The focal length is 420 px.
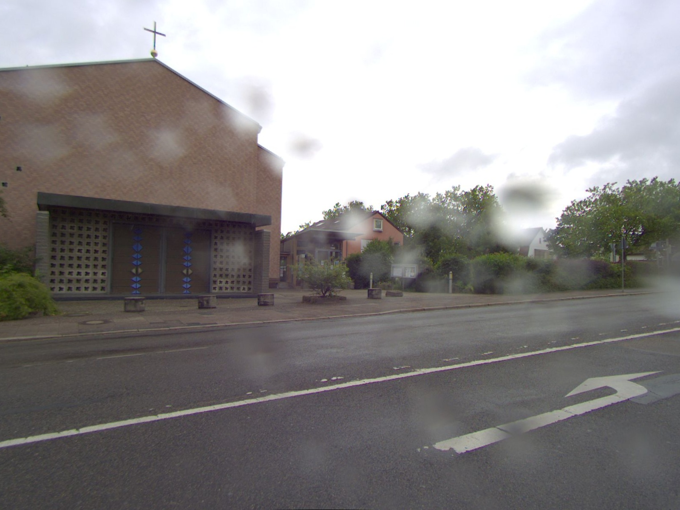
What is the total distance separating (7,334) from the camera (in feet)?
28.2

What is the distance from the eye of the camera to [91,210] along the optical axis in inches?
682

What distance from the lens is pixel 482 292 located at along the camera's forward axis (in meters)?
20.7

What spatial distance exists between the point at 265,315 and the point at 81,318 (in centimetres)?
476

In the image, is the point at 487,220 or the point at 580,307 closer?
the point at 580,307

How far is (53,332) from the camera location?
903 centimetres

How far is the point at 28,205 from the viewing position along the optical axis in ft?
62.1

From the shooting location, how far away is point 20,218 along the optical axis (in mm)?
18732

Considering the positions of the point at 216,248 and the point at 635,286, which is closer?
the point at 216,248

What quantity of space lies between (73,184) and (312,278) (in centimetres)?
1287

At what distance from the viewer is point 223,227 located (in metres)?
20.6

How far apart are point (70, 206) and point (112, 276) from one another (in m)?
3.20

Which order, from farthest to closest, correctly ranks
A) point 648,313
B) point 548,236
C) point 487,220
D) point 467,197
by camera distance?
point 467,197 → point 548,236 → point 487,220 → point 648,313

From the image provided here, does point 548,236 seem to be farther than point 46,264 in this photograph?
Yes

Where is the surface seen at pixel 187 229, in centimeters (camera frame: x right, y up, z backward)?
(-727, 116, -1965)

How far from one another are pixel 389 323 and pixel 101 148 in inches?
717

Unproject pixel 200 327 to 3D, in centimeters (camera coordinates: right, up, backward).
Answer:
(-347, -171, -1026)

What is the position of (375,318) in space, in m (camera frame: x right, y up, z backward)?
(0.96, -1.69, -11.57)

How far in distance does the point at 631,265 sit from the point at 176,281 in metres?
30.6

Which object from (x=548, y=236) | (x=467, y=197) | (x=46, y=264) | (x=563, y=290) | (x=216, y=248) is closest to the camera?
(x=46, y=264)

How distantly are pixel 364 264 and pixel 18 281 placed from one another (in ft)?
72.6

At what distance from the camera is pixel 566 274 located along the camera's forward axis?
2583cm

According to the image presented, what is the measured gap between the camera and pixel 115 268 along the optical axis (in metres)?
17.9
